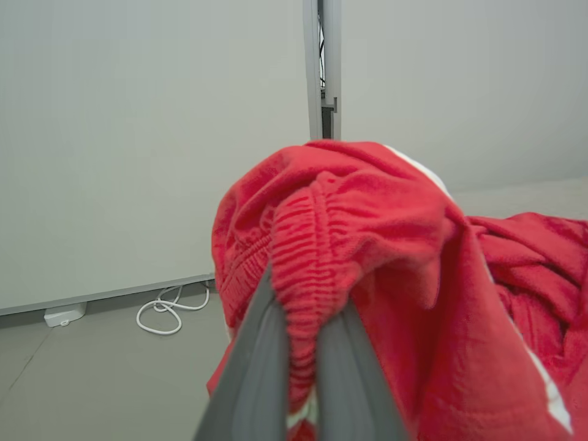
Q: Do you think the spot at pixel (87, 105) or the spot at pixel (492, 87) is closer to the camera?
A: The spot at pixel (87, 105).
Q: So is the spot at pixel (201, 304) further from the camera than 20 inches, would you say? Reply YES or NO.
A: YES.
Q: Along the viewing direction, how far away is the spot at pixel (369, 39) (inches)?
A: 24.6 inches.
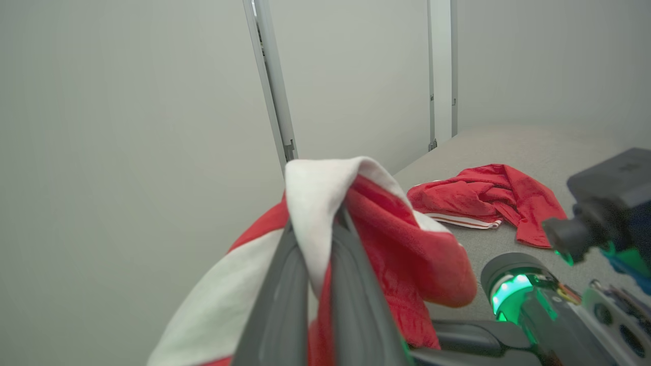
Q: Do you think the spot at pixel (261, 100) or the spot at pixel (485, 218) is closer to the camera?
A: The spot at pixel (485, 218).
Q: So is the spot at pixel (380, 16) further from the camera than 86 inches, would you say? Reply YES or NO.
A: NO.
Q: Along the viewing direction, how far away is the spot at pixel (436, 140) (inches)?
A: 56.2 inches.
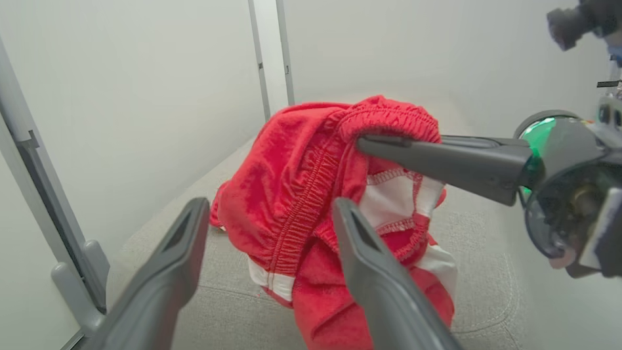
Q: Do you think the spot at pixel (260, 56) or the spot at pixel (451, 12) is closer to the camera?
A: The spot at pixel (451, 12).
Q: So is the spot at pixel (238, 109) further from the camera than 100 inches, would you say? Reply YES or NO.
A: NO.
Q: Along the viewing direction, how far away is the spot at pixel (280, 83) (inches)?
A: 54.7 inches.
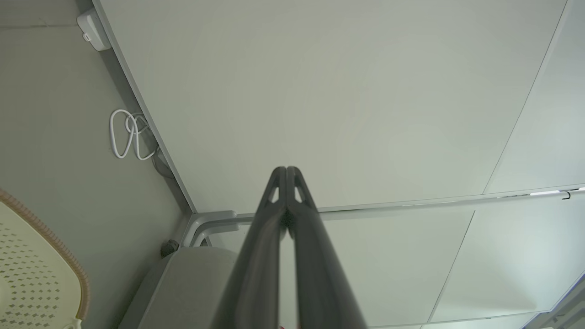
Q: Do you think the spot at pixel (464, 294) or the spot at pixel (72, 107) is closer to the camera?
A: The spot at pixel (72, 107).
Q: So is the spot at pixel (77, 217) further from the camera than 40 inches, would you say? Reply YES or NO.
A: NO.
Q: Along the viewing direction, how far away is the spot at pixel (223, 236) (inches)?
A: 38.2 inches.
